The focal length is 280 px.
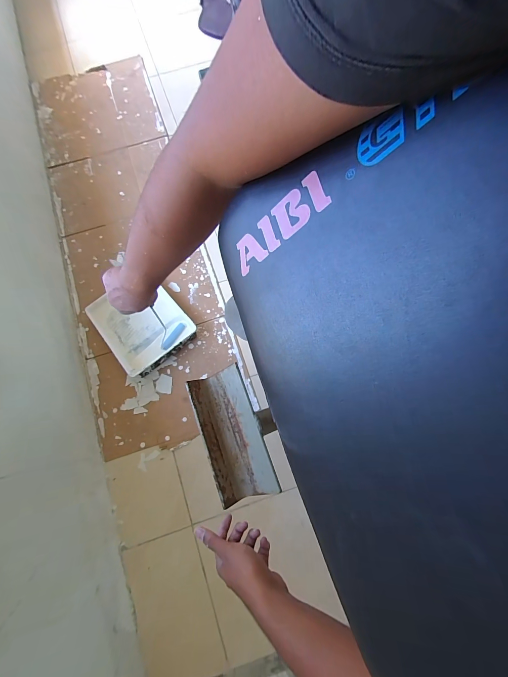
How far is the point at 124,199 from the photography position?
50.69 inches

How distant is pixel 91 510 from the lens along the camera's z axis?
2.686 feet

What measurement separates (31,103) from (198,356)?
1571 millimetres

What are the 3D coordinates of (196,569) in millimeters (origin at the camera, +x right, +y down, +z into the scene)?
(-187, 750, 876)

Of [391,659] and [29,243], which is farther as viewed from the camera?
[29,243]

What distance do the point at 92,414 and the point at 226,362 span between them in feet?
1.703

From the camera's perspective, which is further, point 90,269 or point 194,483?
point 90,269

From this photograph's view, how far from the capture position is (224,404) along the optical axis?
13.68 inches

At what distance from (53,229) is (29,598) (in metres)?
1.245

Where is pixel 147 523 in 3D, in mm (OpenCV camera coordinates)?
(-351, 614, 895)

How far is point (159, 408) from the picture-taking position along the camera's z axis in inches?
39.30

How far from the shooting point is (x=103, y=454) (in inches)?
37.45

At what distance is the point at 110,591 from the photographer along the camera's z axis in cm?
78.7

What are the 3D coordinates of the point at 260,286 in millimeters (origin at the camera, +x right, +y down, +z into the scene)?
(5, -45, 255)

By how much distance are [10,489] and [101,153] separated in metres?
1.405

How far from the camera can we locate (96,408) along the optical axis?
997 mm

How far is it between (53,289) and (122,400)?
1.810 ft

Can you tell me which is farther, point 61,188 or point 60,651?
point 61,188

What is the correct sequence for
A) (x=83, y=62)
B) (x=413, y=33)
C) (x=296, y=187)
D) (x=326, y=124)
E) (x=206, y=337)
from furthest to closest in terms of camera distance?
(x=83, y=62) → (x=206, y=337) → (x=296, y=187) → (x=326, y=124) → (x=413, y=33)

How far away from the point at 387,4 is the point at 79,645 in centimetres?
115.0

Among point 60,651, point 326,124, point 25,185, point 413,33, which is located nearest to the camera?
point 413,33

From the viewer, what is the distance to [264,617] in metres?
0.324

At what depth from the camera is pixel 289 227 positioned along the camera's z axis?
0.772 feet
